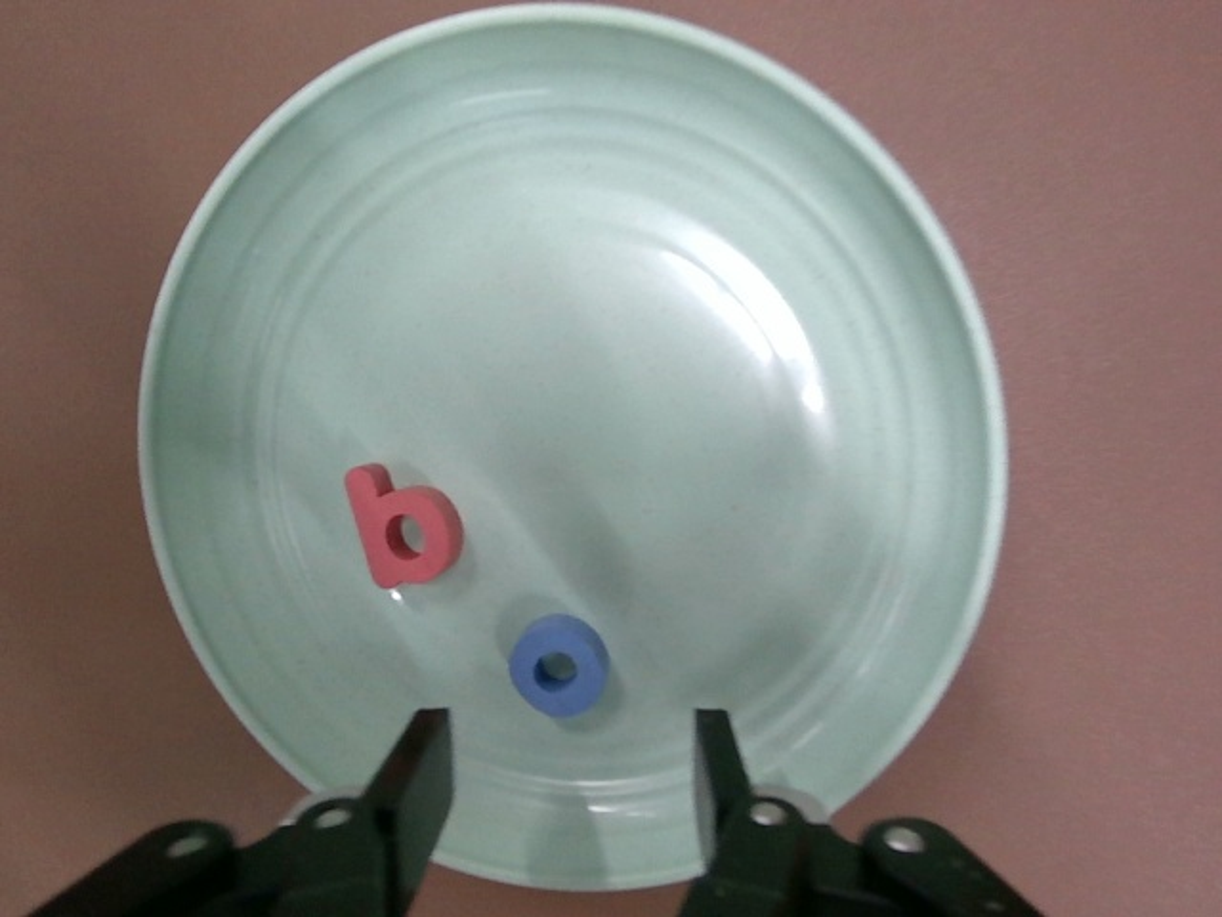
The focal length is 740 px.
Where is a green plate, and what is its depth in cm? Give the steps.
Position in the image: (762, 287)
Edges: (180, 618), (962, 271)
Apparent span = √((962 − 180)² + (618 − 271)²) = 856 px
Real span ≈ 19.4 cm
Depth = focal length × real span / apparent span = 740 × 19.4 / 856 = 16.8 cm
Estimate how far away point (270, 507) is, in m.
0.192
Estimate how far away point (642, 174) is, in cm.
16.6
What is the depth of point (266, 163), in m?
0.164
